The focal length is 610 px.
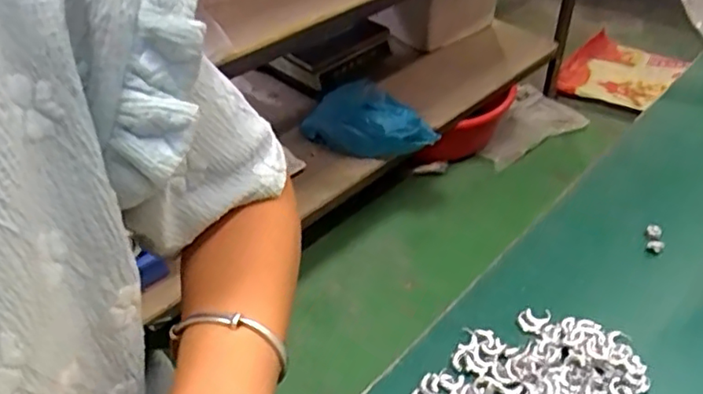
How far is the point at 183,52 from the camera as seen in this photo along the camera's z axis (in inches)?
9.92

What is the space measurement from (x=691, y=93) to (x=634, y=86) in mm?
1321

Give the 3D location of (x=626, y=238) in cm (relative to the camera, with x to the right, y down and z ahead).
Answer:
(19.0, 2.9, 42.4)

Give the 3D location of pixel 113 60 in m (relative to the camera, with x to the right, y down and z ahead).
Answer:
(-0.093, -0.054, 0.239)

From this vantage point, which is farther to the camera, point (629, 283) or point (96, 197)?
point (629, 283)

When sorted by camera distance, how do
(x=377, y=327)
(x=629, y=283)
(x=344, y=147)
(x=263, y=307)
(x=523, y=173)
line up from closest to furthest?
(x=263, y=307)
(x=629, y=283)
(x=377, y=327)
(x=344, y=147)
(x=523, y=173)

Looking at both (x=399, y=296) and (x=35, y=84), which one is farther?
(x=399, y=296)

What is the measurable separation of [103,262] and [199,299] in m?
0.087

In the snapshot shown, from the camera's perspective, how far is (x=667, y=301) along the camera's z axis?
0.383 meters

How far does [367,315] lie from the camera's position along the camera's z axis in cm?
119.1

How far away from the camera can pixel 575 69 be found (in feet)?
6.082

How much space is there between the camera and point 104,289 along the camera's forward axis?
0.267m

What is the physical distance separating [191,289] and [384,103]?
0.999 meters

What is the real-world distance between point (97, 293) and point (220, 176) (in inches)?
3.75

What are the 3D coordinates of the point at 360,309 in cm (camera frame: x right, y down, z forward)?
(1.8, 22.4, 121.6)

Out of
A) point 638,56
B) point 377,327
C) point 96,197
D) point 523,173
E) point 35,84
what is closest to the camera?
point 35,84

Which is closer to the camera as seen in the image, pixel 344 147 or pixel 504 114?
pixel 344 147

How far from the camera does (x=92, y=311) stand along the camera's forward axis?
0.265 meters

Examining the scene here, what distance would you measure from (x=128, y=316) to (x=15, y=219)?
0.097m

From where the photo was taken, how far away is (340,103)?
127.6 centimetres

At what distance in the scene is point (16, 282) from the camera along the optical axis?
206 millimetres

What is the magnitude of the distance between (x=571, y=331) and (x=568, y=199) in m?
0.127

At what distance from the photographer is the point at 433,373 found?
1.125 ft
